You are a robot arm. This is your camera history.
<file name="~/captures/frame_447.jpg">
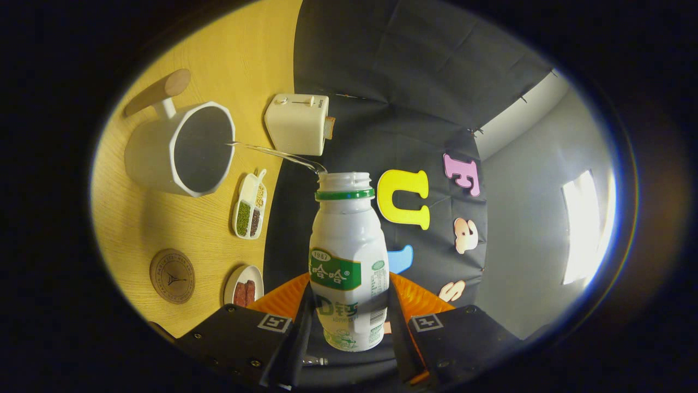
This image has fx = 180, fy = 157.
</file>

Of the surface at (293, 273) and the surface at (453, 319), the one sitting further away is the surface at (293, 273).
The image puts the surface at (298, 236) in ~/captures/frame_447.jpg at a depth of 30.8in.
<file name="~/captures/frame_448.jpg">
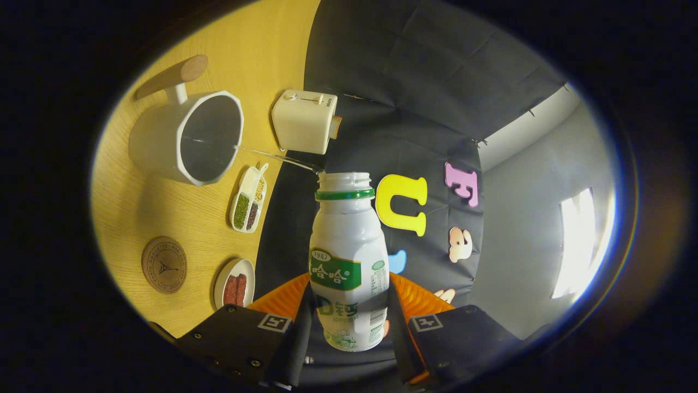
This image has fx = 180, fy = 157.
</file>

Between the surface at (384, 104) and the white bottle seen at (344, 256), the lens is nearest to the white bottle seen at (344, 256).
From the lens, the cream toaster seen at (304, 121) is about 21.5in away.
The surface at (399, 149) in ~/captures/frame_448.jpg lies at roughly 44.3in from the camera.
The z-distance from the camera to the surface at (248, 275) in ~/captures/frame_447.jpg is 16.4in.
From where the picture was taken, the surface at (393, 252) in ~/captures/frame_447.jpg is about 33.3in away.
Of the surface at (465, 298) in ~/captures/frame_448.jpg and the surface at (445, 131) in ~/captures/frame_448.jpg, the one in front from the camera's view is the surface at (465, 298) in ~/captures/frame_448.jpg.
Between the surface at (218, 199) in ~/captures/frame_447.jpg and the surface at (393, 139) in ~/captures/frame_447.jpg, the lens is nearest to the surface at (218, 199) in ~/captures/frame_447.jpg.
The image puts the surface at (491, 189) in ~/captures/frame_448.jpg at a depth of 84.5in.
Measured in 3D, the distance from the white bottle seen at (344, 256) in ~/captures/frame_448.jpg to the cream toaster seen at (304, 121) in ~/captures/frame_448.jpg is 23.5in.
